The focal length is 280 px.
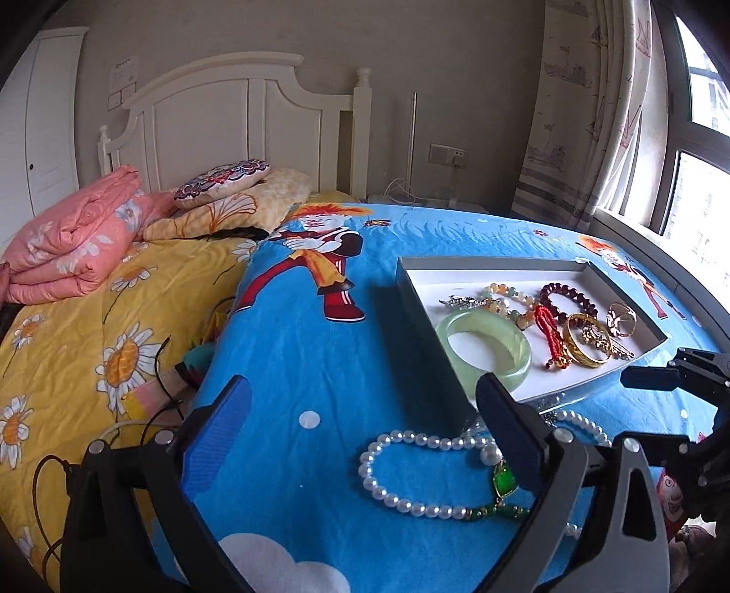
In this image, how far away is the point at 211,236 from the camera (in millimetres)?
778

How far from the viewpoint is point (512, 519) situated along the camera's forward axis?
3.98 inches

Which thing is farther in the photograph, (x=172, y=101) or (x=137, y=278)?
(x=172, y=101)

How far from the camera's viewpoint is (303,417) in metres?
0.158

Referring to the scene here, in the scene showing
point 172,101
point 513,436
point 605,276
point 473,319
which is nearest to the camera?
point 513,436

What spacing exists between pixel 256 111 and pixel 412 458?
50.25 inches

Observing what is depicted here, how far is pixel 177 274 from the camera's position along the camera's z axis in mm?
578

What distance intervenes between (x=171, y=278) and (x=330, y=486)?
64.5cm

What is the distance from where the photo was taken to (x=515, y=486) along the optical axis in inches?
4.62

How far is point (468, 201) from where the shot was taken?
116.8 centimetres

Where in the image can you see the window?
(698, 151)

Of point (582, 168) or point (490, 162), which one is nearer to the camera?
point (582, 168)

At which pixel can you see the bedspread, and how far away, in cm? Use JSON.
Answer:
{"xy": [297, 365], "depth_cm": 19.1}

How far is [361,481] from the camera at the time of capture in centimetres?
12.6

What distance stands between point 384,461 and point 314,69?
50.33 inches

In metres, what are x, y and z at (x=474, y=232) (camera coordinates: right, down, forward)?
(0.178, -0.109, 0.421)

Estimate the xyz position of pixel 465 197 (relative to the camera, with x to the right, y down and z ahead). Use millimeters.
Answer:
(458, -467, 1158)

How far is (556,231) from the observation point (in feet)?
1.636

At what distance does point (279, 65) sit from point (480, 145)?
0.919 metres
